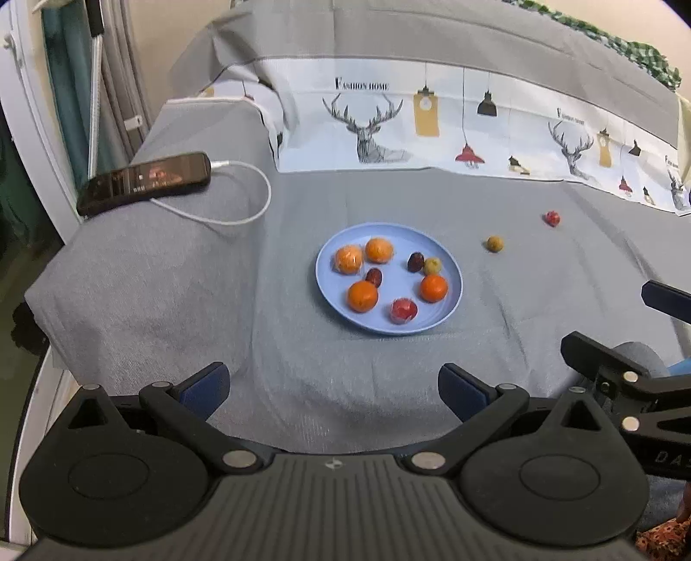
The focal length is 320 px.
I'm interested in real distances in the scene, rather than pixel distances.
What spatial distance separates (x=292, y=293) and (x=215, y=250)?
0.450 ft

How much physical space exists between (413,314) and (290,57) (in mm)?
617

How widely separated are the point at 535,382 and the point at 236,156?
1.629 ft

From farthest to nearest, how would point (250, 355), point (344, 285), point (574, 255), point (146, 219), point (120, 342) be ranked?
point (574, 255), point (344, 285), point (250, 355), point (146, 219), point (120, 342)

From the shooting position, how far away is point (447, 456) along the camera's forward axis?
6.1 cm

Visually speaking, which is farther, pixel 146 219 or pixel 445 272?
pixel 445 272

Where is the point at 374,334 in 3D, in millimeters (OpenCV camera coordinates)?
(46, 57, 385)

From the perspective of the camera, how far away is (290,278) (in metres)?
0.44

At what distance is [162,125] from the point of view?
44.1 centimetres

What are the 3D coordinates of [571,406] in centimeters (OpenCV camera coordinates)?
(7.0, 3.5, 7.2)

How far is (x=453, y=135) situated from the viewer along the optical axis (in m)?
0.69

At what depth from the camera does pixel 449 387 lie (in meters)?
0.12

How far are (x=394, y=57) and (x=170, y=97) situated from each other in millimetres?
571

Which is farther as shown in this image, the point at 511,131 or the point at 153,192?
the point at 511,131

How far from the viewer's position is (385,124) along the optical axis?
2.239ft

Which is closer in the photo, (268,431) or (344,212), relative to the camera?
(268,431)

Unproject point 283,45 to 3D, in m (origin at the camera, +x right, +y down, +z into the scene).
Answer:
(-0.119, -0.546, 0.566)

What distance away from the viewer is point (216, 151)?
1.242 feet

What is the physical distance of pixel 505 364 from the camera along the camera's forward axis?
35.3cm

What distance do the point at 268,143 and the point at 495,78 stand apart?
593 millimetres

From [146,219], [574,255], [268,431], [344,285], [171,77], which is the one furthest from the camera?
[171,77]

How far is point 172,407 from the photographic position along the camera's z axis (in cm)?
7.9

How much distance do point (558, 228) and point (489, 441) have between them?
652 millimetres
